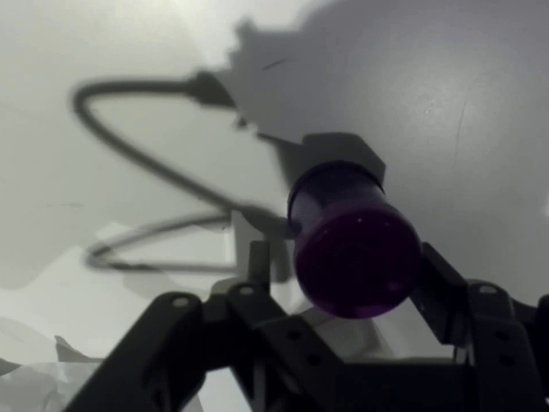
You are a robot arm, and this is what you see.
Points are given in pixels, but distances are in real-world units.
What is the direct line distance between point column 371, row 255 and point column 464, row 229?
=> About 0.084m.
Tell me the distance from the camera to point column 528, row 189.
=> It's about 0.201m away.
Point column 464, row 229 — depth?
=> About 0.209m.
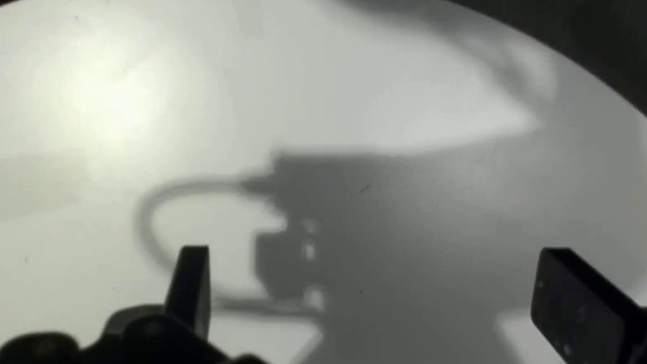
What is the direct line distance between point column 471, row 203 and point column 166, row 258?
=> About 0.234m.
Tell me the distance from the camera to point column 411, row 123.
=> It's about 0.460m away.
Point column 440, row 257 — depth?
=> About 0.479m.
